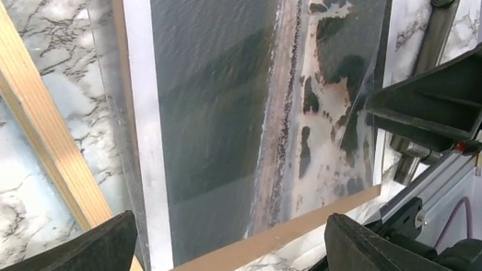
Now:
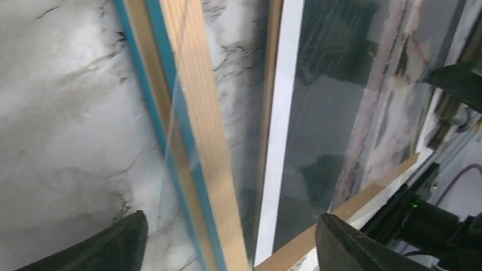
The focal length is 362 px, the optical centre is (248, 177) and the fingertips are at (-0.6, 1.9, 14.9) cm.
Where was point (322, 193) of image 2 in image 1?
[231, 215]
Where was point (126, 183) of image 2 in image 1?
[17, 199]
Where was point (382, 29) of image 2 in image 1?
[267, 75]
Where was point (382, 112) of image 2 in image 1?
[299, 145]
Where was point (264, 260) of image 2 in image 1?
out of view
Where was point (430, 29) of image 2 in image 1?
[342, 71]
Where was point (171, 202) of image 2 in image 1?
[64, 216]
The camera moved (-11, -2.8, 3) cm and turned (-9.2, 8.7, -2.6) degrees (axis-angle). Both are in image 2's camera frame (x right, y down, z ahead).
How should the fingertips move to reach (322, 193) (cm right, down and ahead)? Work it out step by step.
In image 1: (231, 215)
Lens distortion: small
Corrected for the turn = (231, 215) rotated by (9.2, -8.7, 2.6) degrees = (175, 155)
Disparity in x = 175 - 322 = -147 px
Pixels from centre = 175 - 248 = -73 px
Depth = (focal length * move right - pixels from centre * move ahead) / disparity = (362 * (-11) - (-73) * 3) / (-147) = (-3982 - (-219)) / (-147) = -3763 / (-147) = 25.6 cm
Right of the camera = (x - centre x) * depth / focal length = (322 - 248) * 25.6 / 362 = 5.2 cm
Down from the camera = (y - centre y) * depth / focal length = (193 - 177) * 25.6 / 362 = 1.1 cm
Offset = (right, down, depth) - fingertips = (5.2, 1.1, 25.6) - (-0.6, 1.9, 14.9) = (5.8, -0.8, 10.7) cm
If I closed now, would that point be between the fingertips? no
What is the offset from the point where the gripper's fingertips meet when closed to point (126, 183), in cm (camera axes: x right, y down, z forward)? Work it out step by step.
In image 1: (17, 199)
Lens distortion: small
Corrected for the turn = (17, 199) rotated by (9.2, -8.7, 2.6) degrees = (-71, 127)
Disparity in x = -71 - 126 = -197 px
Pixels from centre = -71 - 248 = -319 px
Depth = (focal length * move right - pixels from centre * move ahead) / disparity = (362 * (-11) - (-319) * 3) / (-197) = (-3982 - (-957)) / (-197) = -3025 / (-197) = 15.4 cm
Right of the camera = (x - centre x) * depth / focal length = (126 - 248) * 15.4 / 362 = -5.2 cm
Down from the camera = (y - centre y) * depth / focal length = (183 - 177) * 15.4 / 362 = 0.3 cm
Offset = (right, down, depth) - fingertips = (-5.2, 0.3, 15.4) - (-0.6, 1.9, 14.9) = (-4.6, -1.6, 0.5) cm
If I closed now, would that point be between the fingertips? maybe
